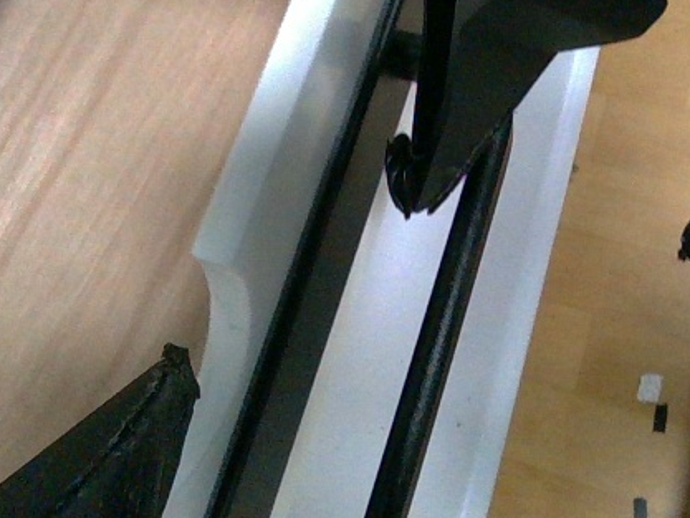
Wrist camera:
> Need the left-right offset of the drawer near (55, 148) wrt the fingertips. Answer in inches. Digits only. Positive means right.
-5
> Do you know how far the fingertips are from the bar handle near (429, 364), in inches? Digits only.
1
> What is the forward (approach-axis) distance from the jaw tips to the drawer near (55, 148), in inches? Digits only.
6
